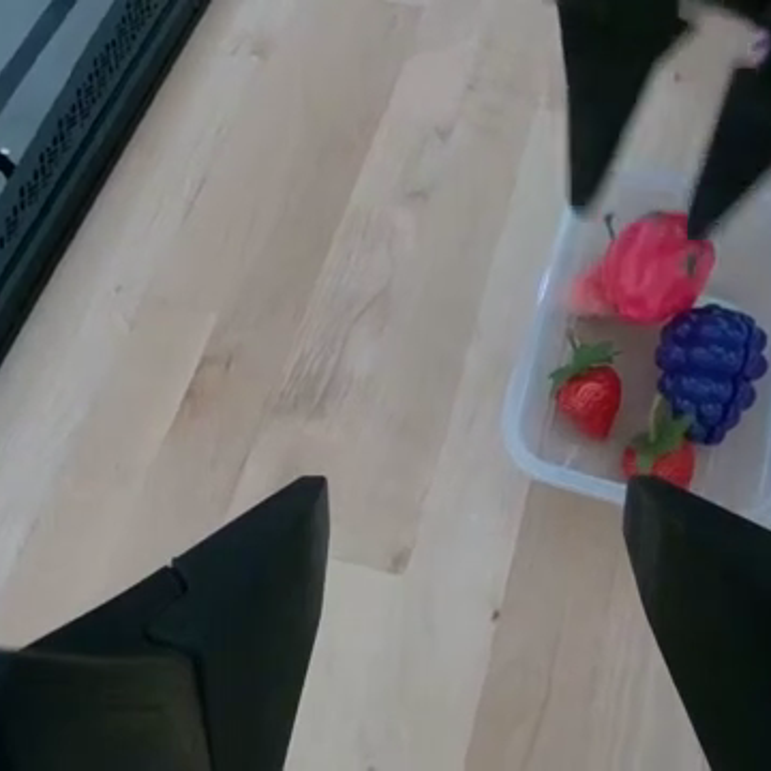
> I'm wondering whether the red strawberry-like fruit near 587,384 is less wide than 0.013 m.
No.
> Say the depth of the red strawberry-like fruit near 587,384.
0.328 m.
